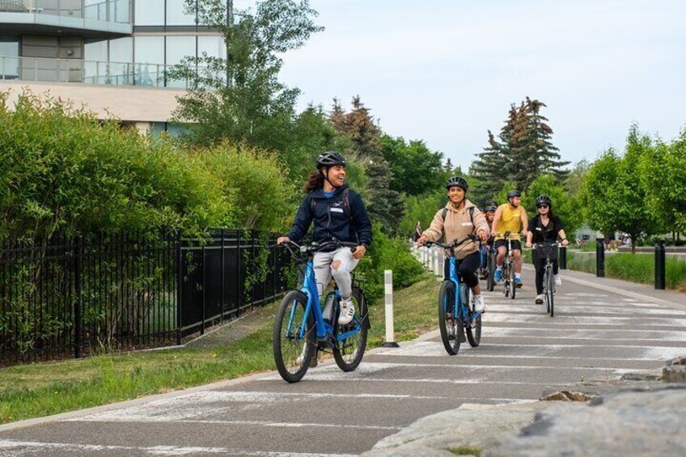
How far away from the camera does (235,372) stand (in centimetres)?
1098

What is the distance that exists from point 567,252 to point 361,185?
2212cm

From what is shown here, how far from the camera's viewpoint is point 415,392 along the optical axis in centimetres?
930

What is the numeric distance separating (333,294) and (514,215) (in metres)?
11.7

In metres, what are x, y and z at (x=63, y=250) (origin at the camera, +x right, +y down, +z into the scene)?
(-3.60, 0.28, 15.18)

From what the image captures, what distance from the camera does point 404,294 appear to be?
2905cm

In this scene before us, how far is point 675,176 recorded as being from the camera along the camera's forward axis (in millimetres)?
28969

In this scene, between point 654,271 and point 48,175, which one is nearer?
point 48,175

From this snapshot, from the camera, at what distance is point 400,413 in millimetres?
8086

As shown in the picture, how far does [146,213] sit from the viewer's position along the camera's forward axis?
16.2 m

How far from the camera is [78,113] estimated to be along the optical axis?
16969 millimetres

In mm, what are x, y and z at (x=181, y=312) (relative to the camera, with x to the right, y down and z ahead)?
(-2366, 1233, 17266)

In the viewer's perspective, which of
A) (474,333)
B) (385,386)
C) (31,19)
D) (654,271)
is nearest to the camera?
(385,386)

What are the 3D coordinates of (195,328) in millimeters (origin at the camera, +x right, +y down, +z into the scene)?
(-2301, 1563, 18359)

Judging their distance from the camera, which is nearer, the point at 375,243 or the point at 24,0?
the point at 375,243

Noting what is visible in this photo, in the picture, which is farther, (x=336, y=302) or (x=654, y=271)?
(x=654, y=271)

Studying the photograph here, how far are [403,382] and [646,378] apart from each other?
2.98 metres

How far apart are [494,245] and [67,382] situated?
40.7 feet

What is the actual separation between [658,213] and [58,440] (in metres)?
25.4

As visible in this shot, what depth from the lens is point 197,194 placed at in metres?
17.8

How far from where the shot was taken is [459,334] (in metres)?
12.6

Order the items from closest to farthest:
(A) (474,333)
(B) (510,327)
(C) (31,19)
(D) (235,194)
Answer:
(A) (474,333) → (B) (510,327) → (D) (235,194) → (C) (31,19)

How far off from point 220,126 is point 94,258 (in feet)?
97.6
